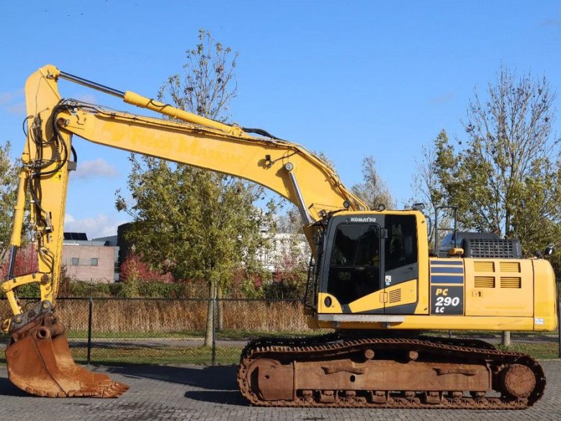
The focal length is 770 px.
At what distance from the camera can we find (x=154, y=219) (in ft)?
69.1

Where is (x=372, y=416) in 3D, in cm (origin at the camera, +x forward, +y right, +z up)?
(1154, 137, -309)

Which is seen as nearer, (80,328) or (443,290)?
(443,290)

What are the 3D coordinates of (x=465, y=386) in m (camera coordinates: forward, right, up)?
(12.30, 2.96, -2.81)

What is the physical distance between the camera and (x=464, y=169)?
23562mm

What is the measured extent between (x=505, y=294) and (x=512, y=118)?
13.1m

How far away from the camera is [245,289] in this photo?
22.5 meters

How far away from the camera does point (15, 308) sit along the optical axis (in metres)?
12.7

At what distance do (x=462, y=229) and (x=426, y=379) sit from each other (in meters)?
11.8

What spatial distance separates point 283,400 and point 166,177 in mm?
10303

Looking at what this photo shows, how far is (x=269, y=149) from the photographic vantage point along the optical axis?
13.7 metres

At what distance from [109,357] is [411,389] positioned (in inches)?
393

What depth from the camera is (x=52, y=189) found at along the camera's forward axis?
13375 mm

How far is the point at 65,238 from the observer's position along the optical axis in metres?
69.1

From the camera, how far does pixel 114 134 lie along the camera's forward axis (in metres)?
13.6

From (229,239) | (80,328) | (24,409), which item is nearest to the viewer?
(24,409)

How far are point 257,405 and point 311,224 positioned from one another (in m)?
3.17

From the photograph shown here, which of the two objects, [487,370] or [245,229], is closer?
[487,370]

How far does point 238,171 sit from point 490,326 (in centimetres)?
505

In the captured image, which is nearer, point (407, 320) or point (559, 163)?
point (407, 320)

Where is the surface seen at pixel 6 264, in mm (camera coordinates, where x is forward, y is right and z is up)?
(32469, -11573, -2267)

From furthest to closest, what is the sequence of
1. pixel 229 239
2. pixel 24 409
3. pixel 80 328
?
pixel 80 328, pixel 229 239, pixel 24 409

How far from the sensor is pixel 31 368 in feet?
40.9
